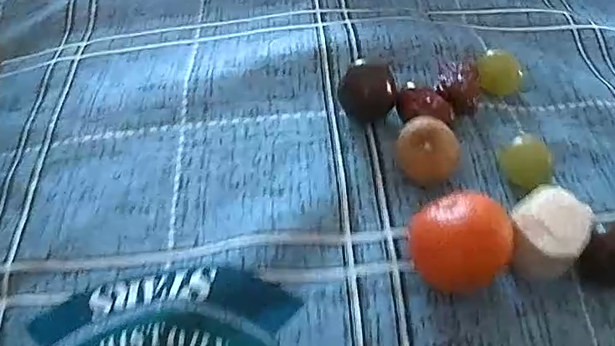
Operator: How wide is the brown round fruit located at column 427, row 150, for grasping purposes, in inches? Roughly is fine.
Robot: Approx. 1 in.
Operator: which is nearer, the table located at column 192, row 59 or the round orange tangerine located at column 462, row 240
Robot: The round orange tangerine.
Operator: Now find how far the brown round fruit located at column 427, row 150 is from the dark round plum located at column 612, row 251. Measure in inches. Roughly is fine.
Robot: Approx. 3 in.
Operator: If I'm looking through this camera, how far away is the dark round plum located at column 612, row 251, in inches? Roughly is fine.
Robot: Approx. 7 in.
